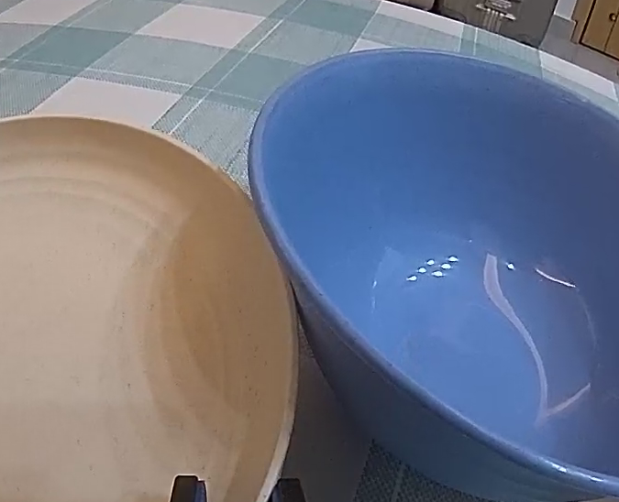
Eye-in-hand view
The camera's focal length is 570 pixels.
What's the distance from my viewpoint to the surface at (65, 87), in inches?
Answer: Approximately 14 in.
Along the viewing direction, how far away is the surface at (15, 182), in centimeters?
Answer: It's 19 cm away.
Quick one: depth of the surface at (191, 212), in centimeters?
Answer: Close to 18 cm.
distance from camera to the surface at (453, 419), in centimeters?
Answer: Its depth is about 10 cm.
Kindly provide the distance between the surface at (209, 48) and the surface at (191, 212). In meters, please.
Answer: approx 0.27 m
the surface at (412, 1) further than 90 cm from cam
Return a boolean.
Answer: true
